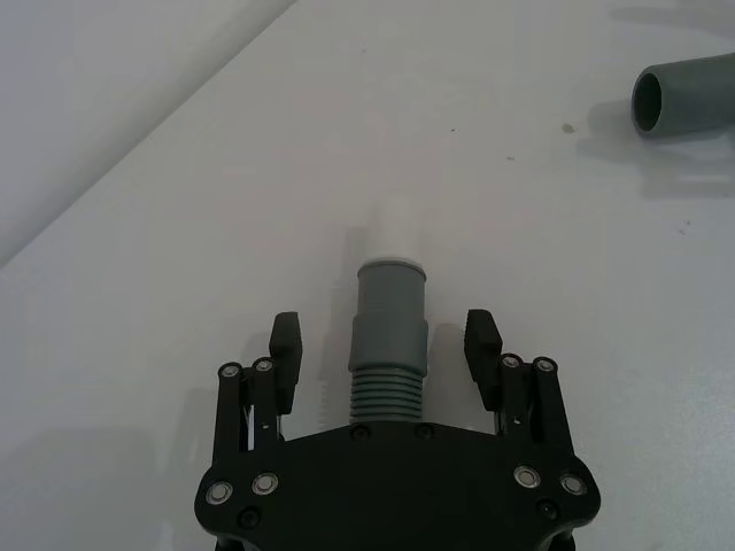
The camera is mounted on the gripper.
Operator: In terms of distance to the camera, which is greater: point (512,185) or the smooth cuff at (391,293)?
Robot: point (512,185)
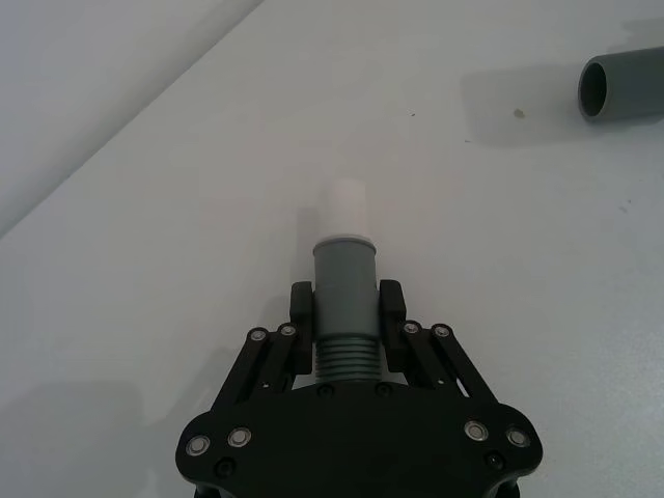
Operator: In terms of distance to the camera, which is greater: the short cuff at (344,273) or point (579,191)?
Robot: point (579,191)
